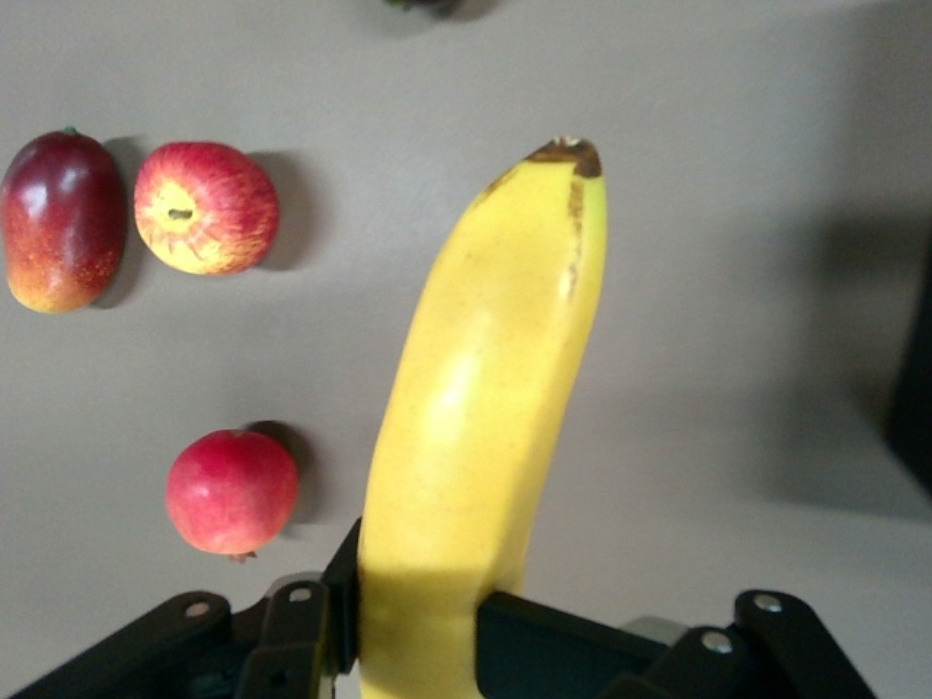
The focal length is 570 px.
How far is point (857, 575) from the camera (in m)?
0.315
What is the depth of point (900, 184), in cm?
26.7
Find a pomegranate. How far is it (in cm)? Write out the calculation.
Location: (230, 494)
Edge pixels: (171, 471), (291, 511)
Size in the image = sqrt((291 - 171)**2 + (511 - 471)**2) = 126 px
True size ~ 7.6 cm
Distance = focal length * true size / size in the image = 570 * 7.6 / 126 = 34.4 cm
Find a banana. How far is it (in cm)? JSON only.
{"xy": [510, 297], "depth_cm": 11.1}
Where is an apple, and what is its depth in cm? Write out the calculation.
Location: (206, 203)
Edge pixels: (134, 208), (278, 208)
Size in the image = 278 - 134 = 144 px
True size ~ 7.5 cm
Distance = focal length * true size / size in the image = 570 * 7.5 / 144 = 29.7 cm
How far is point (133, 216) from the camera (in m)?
0.375
